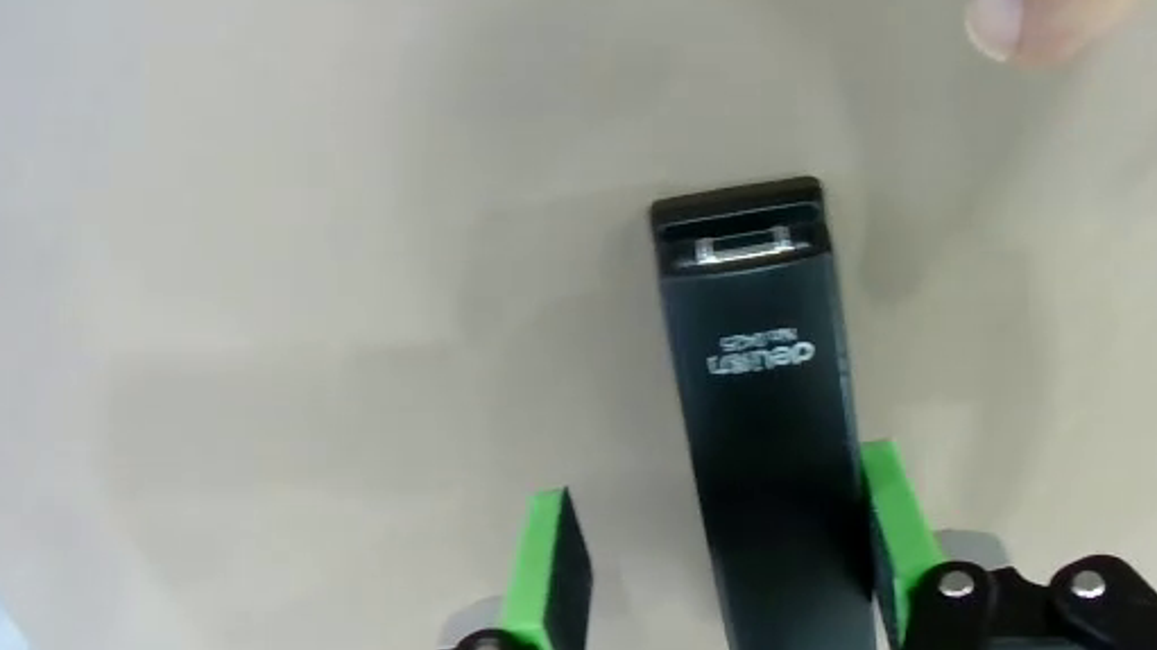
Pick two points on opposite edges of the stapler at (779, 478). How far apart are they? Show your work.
True size ≈ 2.8 cm
Endpoints: (698, 490), (861, 467)
Apparent size = √((861 − 698)² + (490 − 467)²) = 165 px
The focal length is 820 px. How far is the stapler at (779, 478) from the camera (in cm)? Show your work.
Depth = focal length × true size / apparent size = 820 × 2.8 / 165 = 13.9 cm
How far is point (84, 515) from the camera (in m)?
0.158
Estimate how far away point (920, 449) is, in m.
0.177
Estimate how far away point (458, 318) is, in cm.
15.0
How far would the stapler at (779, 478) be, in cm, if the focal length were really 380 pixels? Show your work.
Depth = focal length × true size / apparent size = 380 × 2.8 / 165 = 6.4 cm
